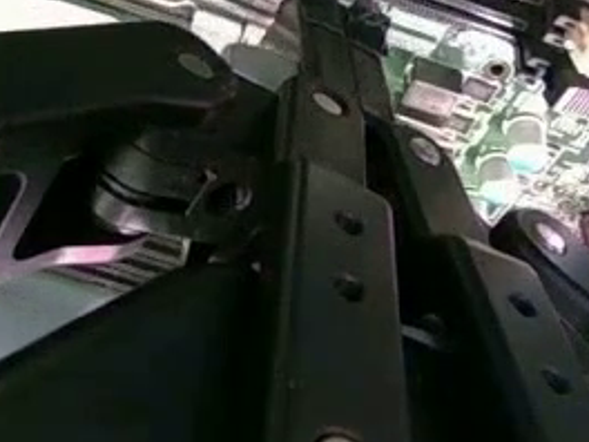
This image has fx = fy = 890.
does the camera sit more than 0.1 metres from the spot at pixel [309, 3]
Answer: yep
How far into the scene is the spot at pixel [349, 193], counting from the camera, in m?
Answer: 0.097 metres
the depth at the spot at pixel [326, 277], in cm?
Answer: 8.2 centimetres
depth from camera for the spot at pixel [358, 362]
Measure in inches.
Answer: 2.9 inches
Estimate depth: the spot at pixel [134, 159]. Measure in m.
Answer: 0.106 metres
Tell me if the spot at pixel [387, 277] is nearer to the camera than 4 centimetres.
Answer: nope
